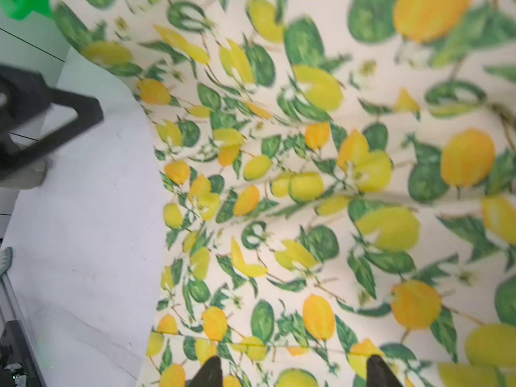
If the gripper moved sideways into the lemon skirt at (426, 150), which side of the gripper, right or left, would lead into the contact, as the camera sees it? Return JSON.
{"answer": "right"}
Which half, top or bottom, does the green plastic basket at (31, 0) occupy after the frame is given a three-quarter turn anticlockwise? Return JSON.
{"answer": "top"}
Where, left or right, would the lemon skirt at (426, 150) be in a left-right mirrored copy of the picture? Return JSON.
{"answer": "left"}
